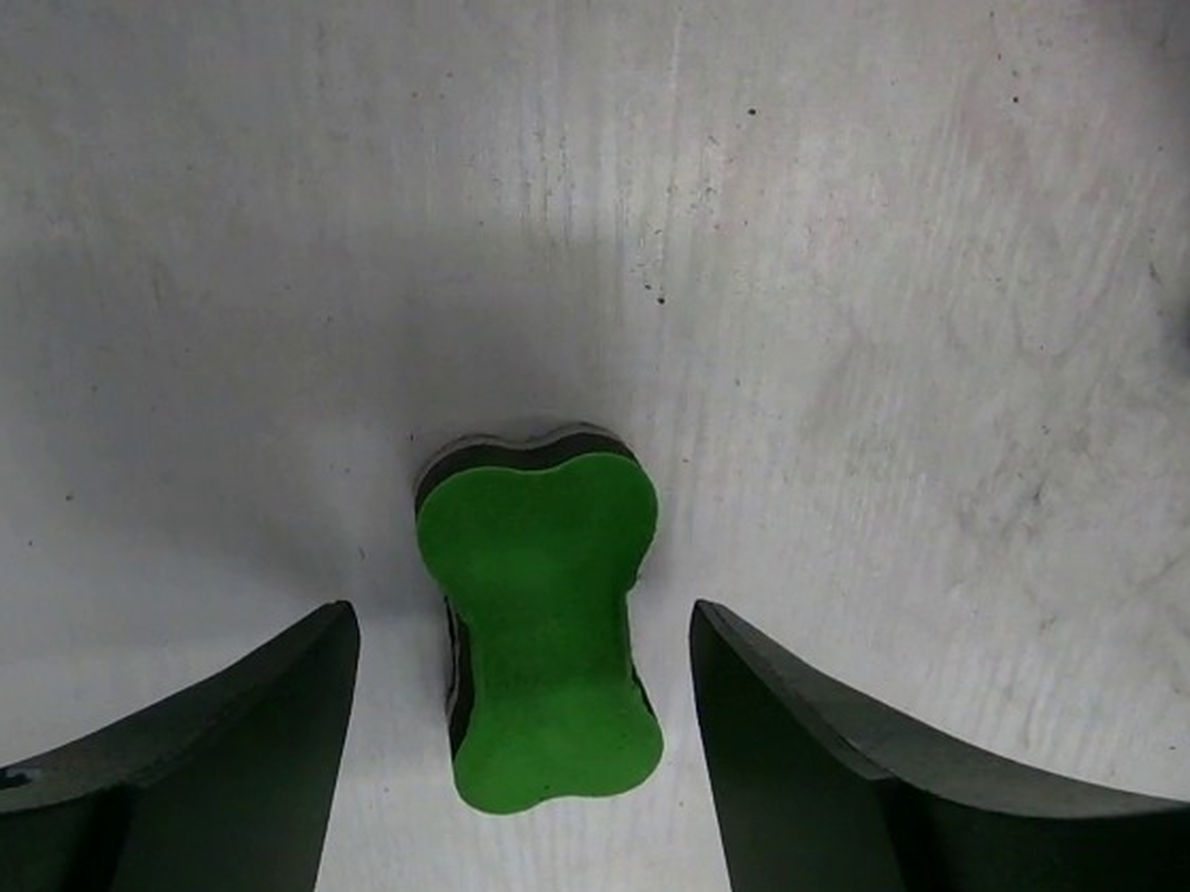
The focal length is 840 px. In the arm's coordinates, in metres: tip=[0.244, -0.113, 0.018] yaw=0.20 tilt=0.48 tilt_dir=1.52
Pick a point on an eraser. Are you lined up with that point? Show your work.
Eraser: at (543, 639)
Where the gripper would land: (522, 620)
Offset right in the image ≈ 0.003 m
Offset up in the image ≈ 0.000 m
Image right, in the arm's axes = (cos(yaw), sin(yaw)) = (cos(0.20), sin(0.20)) = (0.980, 0.199)
Image up, in the arm's axes = (-sin(yaw), cos(yaw)) = (-0.199, 0.980)
Move = offset right × image right + offset up × image up = 0.003 × (0.980, 0.199) + 0.000 × (-0.199, 0.980) = (0.003, 0.001) m
New position = tip + move = (0.244, -0.113) + (0.003, 0.001) = (0.247, -0.112) m
Length of the move = √(0.003² + 0.001²) = 0.003 m
Lined up (within 0.02 m)? 0.003 < 0.02, so yes
